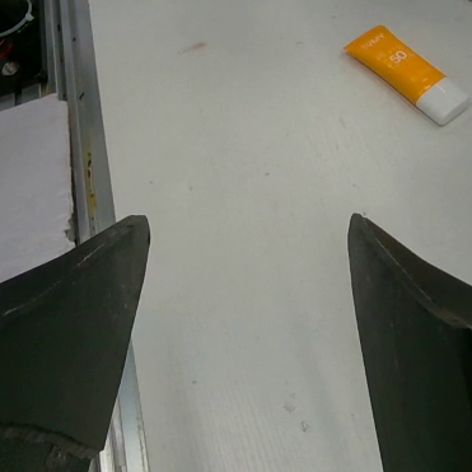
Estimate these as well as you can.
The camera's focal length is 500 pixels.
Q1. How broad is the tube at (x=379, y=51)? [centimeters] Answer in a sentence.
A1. The real width of the tube at (x=379, y=51) is roughly 3.5 cm.

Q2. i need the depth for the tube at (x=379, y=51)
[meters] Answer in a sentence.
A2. The tube at (x=379, y=51) is at a depth of 0.434 m.

